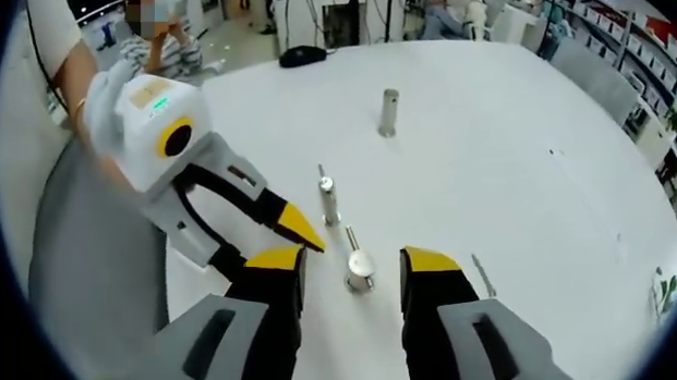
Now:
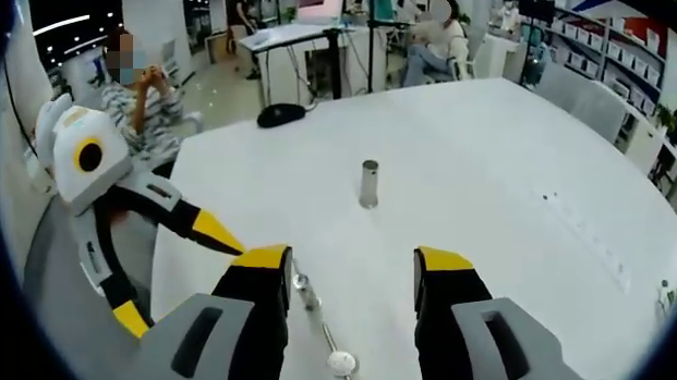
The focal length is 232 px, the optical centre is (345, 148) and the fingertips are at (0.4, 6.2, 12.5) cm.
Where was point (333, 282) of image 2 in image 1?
[353, 200]
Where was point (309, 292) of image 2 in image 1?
[333, 198]
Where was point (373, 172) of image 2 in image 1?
[394, 100]
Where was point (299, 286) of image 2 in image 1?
[324, 187]
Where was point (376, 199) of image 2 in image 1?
[394, 130]
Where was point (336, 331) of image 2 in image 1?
[358, 234]
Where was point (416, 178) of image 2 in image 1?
[432, 116]
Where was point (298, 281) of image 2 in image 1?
[324, 182]
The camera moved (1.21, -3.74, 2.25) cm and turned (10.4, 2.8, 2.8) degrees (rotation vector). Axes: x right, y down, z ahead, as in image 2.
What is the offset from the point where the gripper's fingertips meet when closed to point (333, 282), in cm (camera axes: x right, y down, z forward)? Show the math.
Match in image 1: (353, 200)
Lens distortion: too large to triangulate
Depth by eye ≈ 20.9 cm
Right of the camera ≈ -1.3 cm
Down from the camera ≈ 13.8 cm
Offset = (right, down, depth) - fingertips = (-1.3, 13.8, 20.9) - (0.4, 6.2, 12.5) = (-1.7, 7.6, 8.4) cm
If I closed now, would that point be between the fingertips? no
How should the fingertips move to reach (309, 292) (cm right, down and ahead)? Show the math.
Match in image 1: (333, 198)
Lens distortion: too large to triangulate
Depth by eye ≈ 15.4 cm
Right of the camera ≈ -2.9 cm
Down from the camera ≈ 11.2 cm
Offset = (right, down, depth) - fingertips = (-2.9, 11.2, 15.4) - (0.4, 6.2, 12.5) = (-3.3, 5.0, 2.9) cm
If I closed now, would that point be between the fingertips? no
